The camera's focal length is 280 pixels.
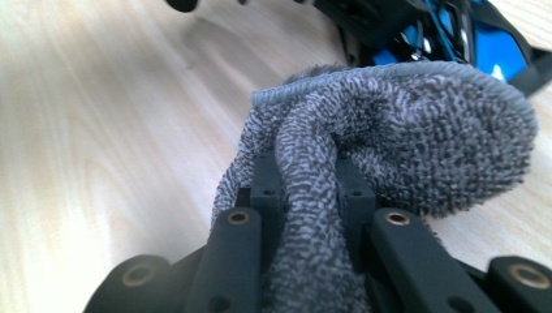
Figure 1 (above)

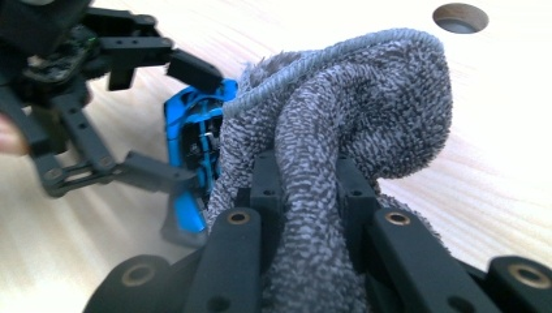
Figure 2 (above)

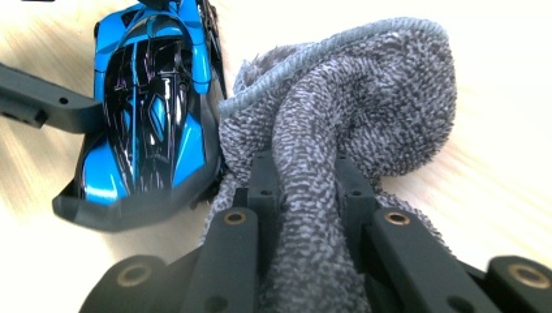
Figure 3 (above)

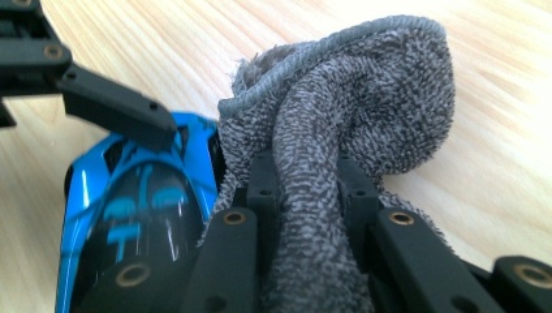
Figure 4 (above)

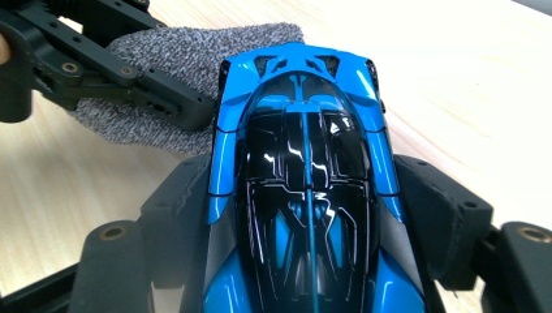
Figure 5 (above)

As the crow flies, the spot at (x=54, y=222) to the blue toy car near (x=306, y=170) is 0.203 meters.
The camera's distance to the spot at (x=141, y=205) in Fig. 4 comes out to 0.099 meters.
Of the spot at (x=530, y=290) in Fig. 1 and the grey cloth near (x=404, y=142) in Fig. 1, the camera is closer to the spot at (x=530, y=290) in Fig. 1.
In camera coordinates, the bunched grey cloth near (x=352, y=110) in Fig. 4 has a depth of 0.088 meters.
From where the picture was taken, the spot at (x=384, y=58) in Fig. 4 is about 0.085 meters away.
